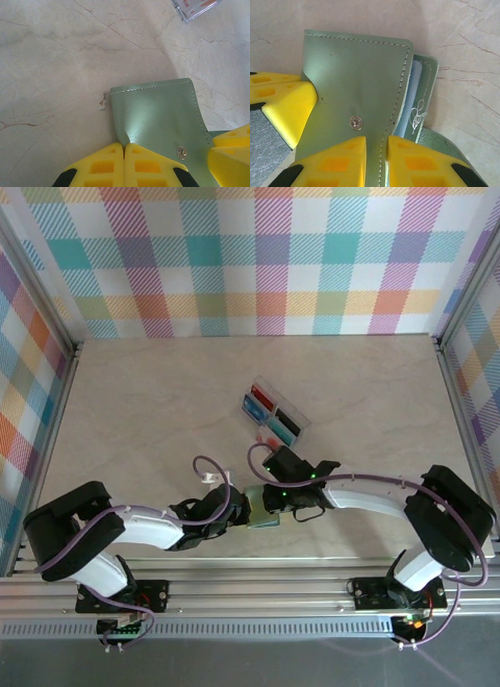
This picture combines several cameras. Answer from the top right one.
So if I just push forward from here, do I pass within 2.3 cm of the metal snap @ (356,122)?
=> Yes
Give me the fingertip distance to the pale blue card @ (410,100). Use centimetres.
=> 3.0 cm
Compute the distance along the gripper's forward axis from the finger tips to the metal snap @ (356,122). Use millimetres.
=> 15 mm
